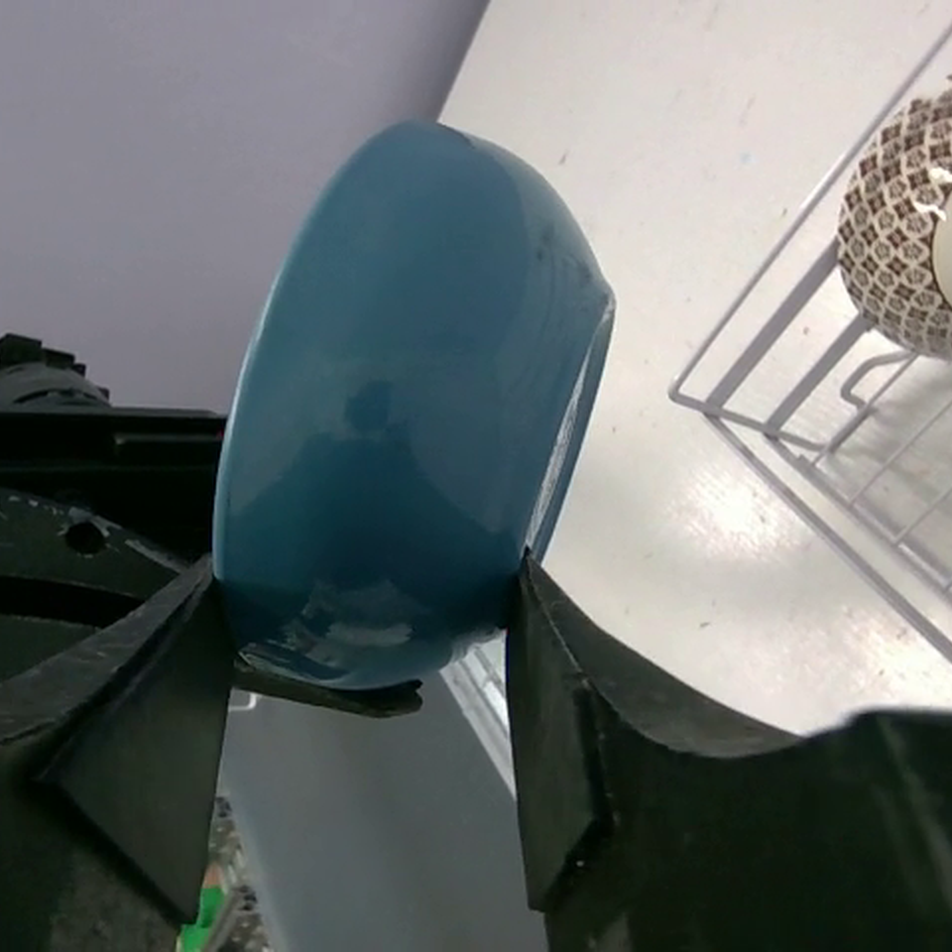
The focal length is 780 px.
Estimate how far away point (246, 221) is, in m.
0.84
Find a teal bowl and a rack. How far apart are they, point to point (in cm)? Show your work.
Teal bowl: at (425, 365), depth ≈ 11.5 cm
Rack: at (887, 445), depth ≈ 39.4 cm
Difference across the image ≈ 24.6 cm
Depth difference = 39.4 - 11.5 = 27.9 cm
Distance = √(difference across the image² + depth difference²) = √(24.6² + 27.9²) = 37.2 cm
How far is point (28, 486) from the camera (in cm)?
18.5
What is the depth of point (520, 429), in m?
0.12
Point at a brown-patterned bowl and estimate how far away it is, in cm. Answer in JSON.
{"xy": [909, 268], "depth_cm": 28.4}
